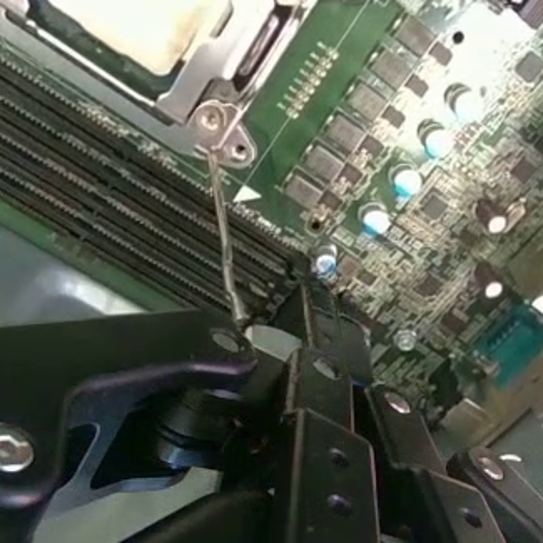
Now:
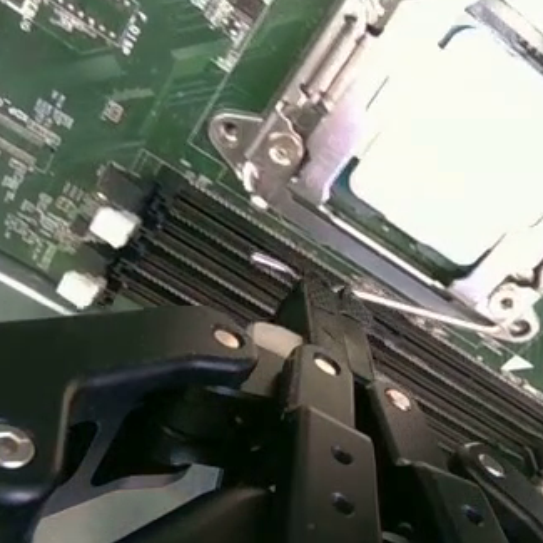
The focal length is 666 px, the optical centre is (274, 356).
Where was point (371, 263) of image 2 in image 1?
[88, 84]
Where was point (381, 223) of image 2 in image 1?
[82, 34]
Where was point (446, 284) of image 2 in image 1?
[154, 100]
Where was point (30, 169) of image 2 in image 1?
out of view
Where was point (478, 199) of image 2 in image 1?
[161, 8]
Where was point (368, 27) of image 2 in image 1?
out of view
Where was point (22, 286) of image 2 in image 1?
out of view
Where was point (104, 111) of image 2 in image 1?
out of view
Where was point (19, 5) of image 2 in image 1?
out of view
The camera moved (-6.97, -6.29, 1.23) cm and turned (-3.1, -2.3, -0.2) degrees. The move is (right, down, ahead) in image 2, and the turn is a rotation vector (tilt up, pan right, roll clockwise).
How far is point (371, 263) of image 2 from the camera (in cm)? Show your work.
In image 1: (88, 84)
Lens distortion: small
Without the rotation = (88, 84) rotated by (3.1, 2.3, 0.2) degrees = (113, 43)
Parallax in x = 113 − 371 = -258 px
Pixels from centre = 113 − 274 = -161 px
Depth = (focal length × move right − pixels from centre × move ahead) ÷ parallax = (666 × (-6.97) − (-161) × 1.23) ÷ (-258) = (-4642.02 − (-198.03)) ÷ (-258) = -4443.99 ÷ (-258) = 17.2 cm
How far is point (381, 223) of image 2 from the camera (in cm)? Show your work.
In image 1: (82, 34)
Lens distortion: small
Without the rotation = (82, 34) rotated by (3.1, 2.3, 0.2) degrees = (107, -9)
Parallax in x = 107 − 381 = -274 px
Pixels from centre = 107 − 274 = -167 px
Depth = (focal length × move right − pixels from centre × move ahead) ÷ parallax = (666 × (-6.97) − (-167) × 1.23) ÷ (-274) = (-4642.02 − (-205.41)) ÷ (-274) = -4436.61 ÷ (-274) = 16.2 cm
